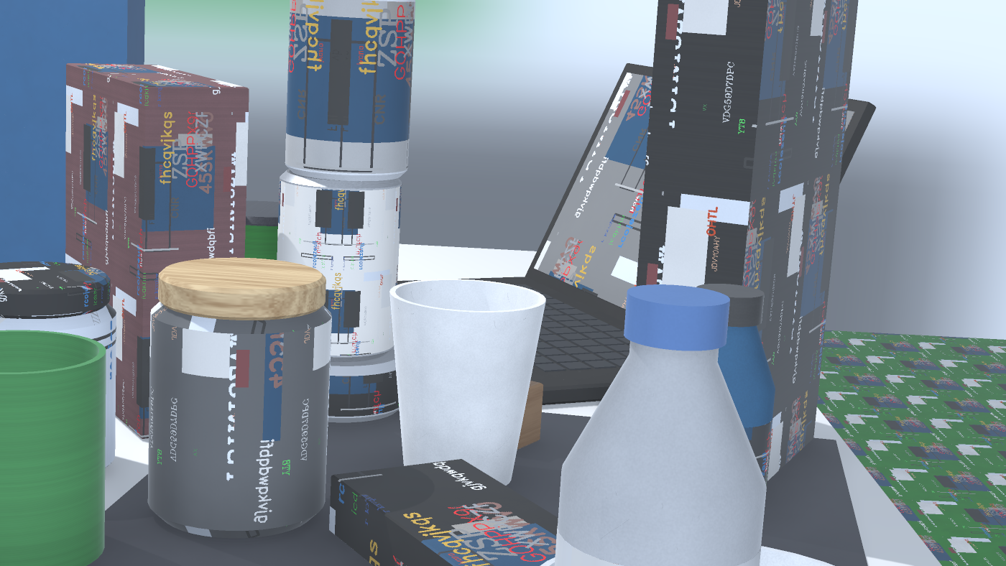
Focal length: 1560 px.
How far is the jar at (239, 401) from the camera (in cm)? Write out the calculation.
Real size ≈ 13.7 cm
Endpoints: (237, 537), (242, 258)
Size in pixels = √((242 − 237)² + (537 − 258)²) = 279 px
Depth = focal length × real size ÷ size in pixels = 1560 × 13.7 ÷ 279 = 76.6 cm
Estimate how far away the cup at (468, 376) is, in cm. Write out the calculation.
Real size ≈ 7.1 cm
Endpoints: (395, 363), (528, 388)
Size in pixels = √((528 − 395)² + (388 − 363)²) = 135 px
Depth = focal length × real size ÷ size in pixels = 1560 × 7.1 ÷ 135 = 82.0 cm
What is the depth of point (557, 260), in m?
1.316
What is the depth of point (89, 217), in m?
0.945
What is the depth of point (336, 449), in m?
0.883
